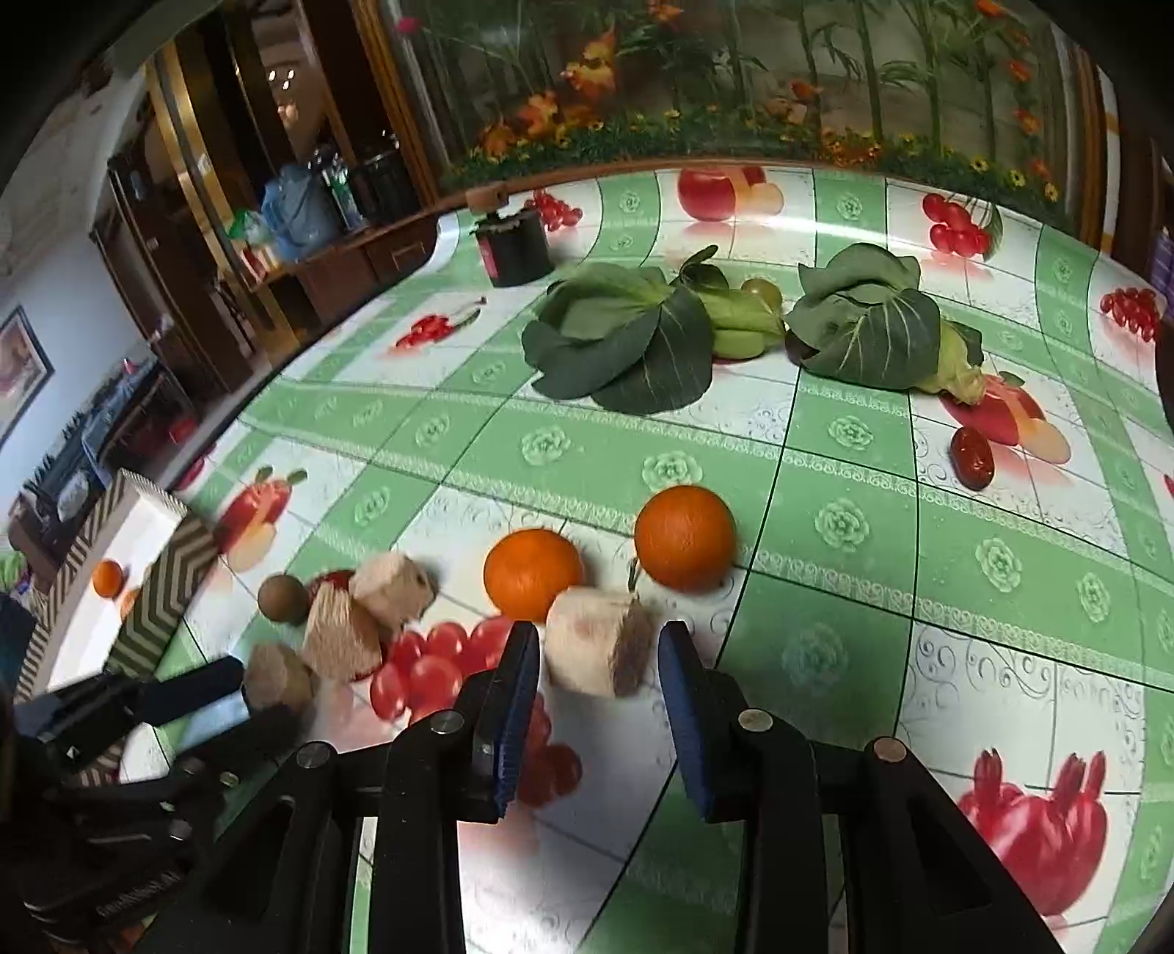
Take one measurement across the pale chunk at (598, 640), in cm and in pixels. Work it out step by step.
True size ~ 2.8 cm
Edge pixels: (589, 695), (607, 590)
Apparent size = sqrt((607 - 589)**2 + (695 - 590)**2) = 107 px
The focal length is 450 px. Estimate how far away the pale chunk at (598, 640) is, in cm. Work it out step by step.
Distance from the camera = focal length * true size / apparent size = 450 * 2.8 / 107 = 11.8 cm
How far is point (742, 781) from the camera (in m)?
0.064
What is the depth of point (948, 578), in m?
0.120
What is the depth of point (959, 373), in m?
0.149
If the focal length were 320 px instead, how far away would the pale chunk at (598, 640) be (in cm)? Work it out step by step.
Distance from the camera = focal length * true size / apparent size = 320 * 2.8 / 107 = 8.4 cm
